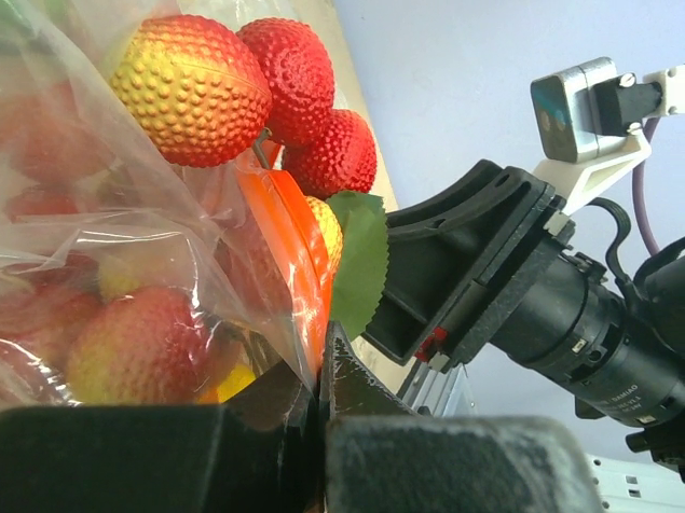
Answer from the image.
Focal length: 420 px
1. What's the camera depth reading for pixel (453, 257)?
(a) 19cm
(b) 7cm
(c) 11cm
(a) 19cm
2. Would you say pixel (210, 67) or pixel (540, 402) is farther from the camera?
(a) pixel (540, 402)
(b) pixel (210, 67)
(a) pixel (540, 402)
3. What is the distance between the camera and pixel (125, 441)?
(a) 1cm
(b) 2cm
(c) 3cm
(c) 3cm
